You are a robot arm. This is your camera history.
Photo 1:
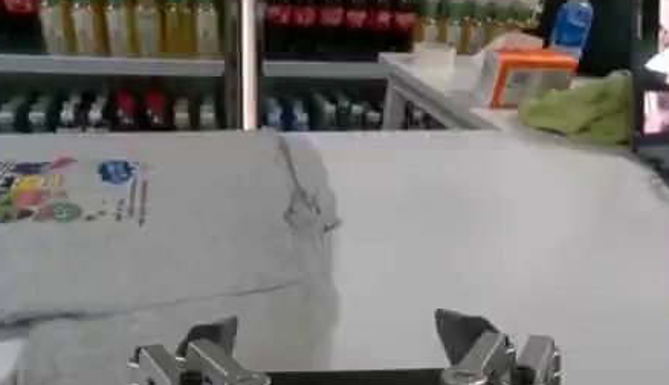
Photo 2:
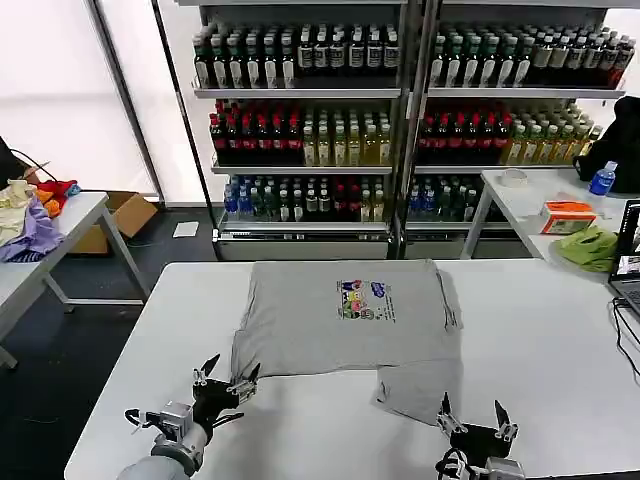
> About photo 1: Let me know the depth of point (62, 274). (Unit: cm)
Approx. 35.9 cm
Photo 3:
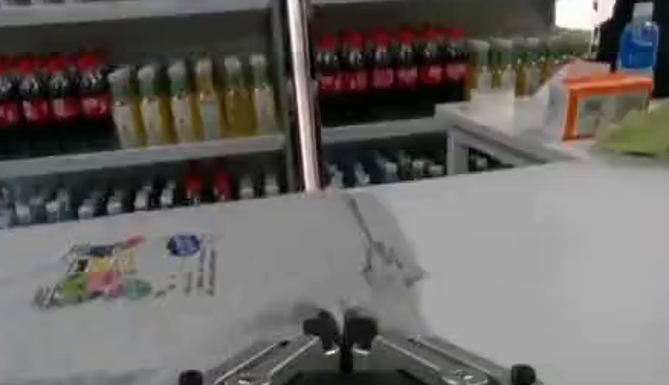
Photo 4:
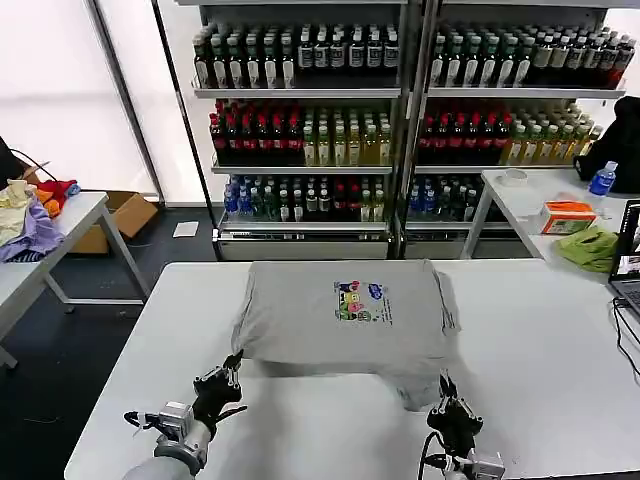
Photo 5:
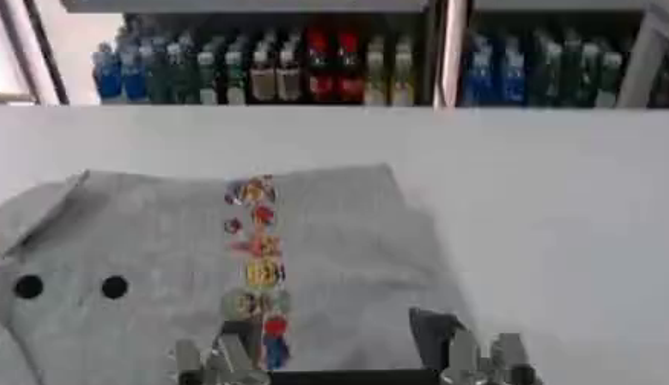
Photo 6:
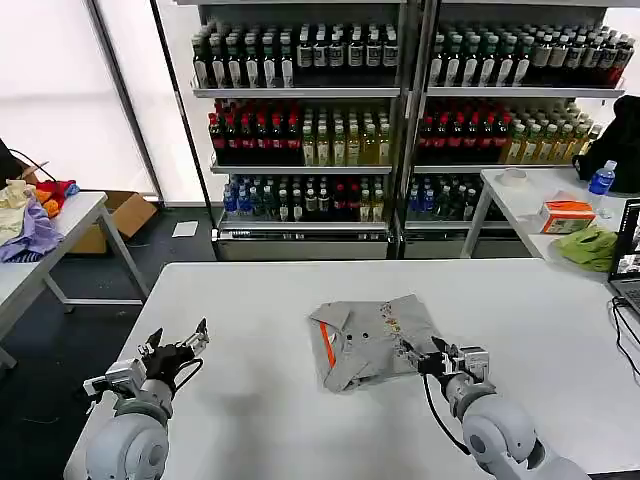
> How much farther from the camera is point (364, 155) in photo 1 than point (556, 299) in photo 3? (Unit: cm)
25.9 cm
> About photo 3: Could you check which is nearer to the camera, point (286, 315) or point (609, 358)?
Point (609, 358)
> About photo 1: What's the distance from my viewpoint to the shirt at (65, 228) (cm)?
Approx. 41.5 cm
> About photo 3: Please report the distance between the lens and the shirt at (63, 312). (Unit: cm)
Approx. 39.1 cm
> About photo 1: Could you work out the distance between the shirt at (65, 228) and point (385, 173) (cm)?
Approx. 33.6 cm
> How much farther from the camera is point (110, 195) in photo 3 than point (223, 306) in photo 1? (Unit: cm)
113.3 cm
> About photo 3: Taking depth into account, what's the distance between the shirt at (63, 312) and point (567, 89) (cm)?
Approx. 77.5 cm
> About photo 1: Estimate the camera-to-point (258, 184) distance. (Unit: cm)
Approx. 52.6 cm
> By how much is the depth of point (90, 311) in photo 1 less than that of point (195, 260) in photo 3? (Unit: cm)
14.9 cm
